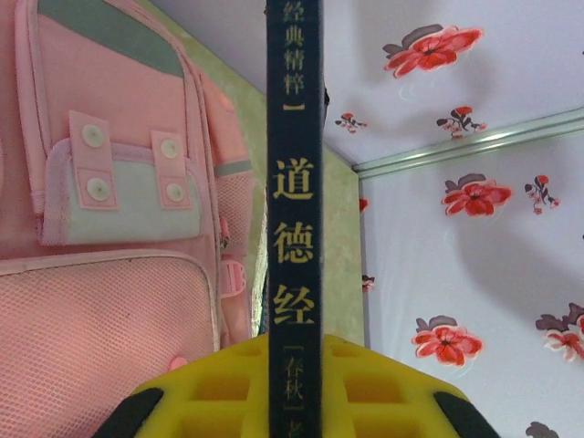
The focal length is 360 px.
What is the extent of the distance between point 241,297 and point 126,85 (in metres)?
0.202

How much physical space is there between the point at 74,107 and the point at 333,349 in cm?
21.5

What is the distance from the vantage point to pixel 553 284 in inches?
22.83

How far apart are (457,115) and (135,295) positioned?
59.3 cm

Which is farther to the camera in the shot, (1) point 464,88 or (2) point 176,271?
(1) point 464,88

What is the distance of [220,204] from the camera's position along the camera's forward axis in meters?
0.338

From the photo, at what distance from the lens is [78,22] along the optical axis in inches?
8.90

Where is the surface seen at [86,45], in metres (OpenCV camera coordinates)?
(-0.132, -0.112, 0.228)

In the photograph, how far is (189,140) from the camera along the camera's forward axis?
0.292m

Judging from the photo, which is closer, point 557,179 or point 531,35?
point 531,35

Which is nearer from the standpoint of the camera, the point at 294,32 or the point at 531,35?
the point at 294,32

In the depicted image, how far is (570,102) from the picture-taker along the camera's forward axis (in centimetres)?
57.7

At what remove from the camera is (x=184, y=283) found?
0.246 metres

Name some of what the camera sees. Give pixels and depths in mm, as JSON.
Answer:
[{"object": "dark blue book", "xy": [294, 182], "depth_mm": 54}]

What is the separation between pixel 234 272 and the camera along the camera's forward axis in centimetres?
33.6

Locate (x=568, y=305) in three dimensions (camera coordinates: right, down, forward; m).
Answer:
(0.438, 0.137, 0.563)

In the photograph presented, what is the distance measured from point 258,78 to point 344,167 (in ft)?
0.918

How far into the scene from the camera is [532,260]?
60.3 centimetres
